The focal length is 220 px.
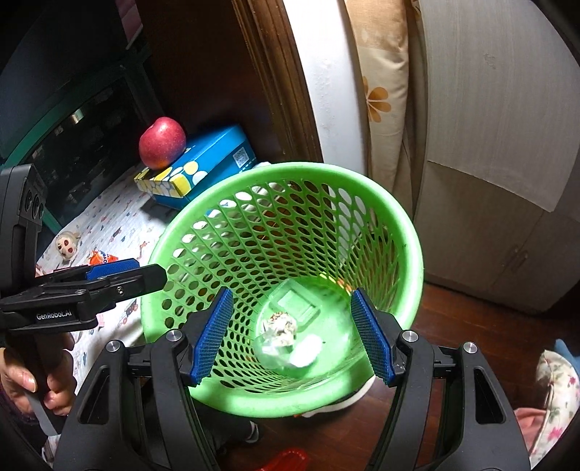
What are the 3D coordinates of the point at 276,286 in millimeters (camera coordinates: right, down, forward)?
(-30, 99, 418)

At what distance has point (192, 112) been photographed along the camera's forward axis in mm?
396

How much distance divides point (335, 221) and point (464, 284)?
2.128 ft

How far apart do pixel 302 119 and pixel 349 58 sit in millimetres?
300

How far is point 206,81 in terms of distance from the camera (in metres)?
0.31

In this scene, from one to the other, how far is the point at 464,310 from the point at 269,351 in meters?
0.75

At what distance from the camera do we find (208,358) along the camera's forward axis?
7.5cm

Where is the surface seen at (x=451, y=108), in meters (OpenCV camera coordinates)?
(0.301, -0.237, 0.292)

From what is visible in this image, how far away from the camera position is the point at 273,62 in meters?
0.25

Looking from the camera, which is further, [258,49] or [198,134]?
[198,134]

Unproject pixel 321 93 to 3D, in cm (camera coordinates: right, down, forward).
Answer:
(6.1, -28.9, 39.3)

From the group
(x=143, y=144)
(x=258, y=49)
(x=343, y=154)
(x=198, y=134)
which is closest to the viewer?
(x=258, y=49)

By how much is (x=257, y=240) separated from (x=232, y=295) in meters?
0.23

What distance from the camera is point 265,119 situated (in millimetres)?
314

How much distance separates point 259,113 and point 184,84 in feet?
0.67

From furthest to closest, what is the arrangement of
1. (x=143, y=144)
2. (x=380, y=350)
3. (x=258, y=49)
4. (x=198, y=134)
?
(x=198, y=134) → (x=143, y=144) → (x=258, y=49) → (x=380, y=350)

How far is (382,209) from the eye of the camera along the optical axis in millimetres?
202

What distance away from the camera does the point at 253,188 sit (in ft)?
0.95

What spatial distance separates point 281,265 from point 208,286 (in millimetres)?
142

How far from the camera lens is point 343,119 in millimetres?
499

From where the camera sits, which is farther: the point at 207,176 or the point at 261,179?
the point at 207,176

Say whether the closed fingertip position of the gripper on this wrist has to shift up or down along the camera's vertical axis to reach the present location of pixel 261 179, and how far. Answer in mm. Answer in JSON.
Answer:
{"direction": "up", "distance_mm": 107}

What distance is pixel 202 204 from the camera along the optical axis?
26.7cm

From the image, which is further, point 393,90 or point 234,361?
point 393,90

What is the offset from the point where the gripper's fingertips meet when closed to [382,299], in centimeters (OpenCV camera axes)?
(9.1, 3.0, 7.6)

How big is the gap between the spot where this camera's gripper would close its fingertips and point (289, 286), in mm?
294

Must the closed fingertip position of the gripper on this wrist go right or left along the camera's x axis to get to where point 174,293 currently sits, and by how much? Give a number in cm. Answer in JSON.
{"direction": "left", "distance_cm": 13.5}
